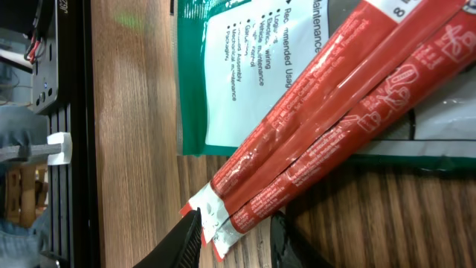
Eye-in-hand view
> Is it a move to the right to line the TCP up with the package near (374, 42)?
Yep.
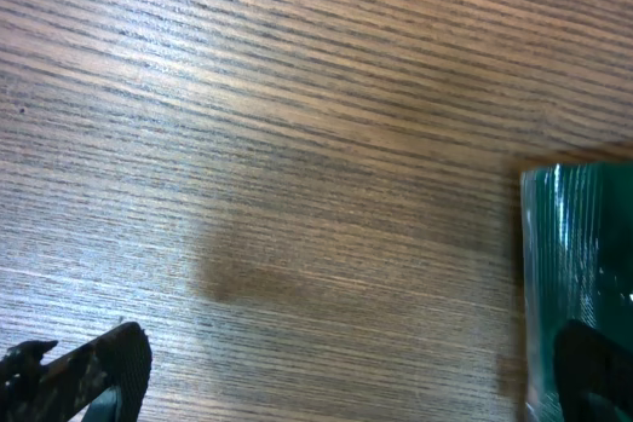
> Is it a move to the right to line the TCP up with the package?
Yep.
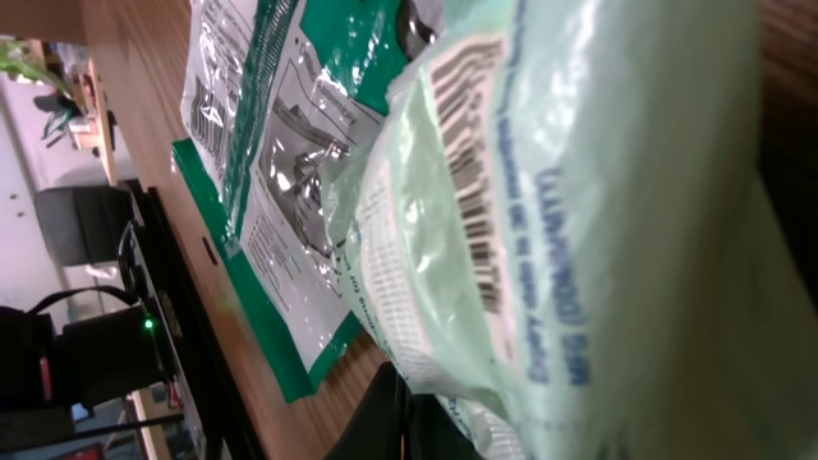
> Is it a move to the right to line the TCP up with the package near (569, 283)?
Yep.
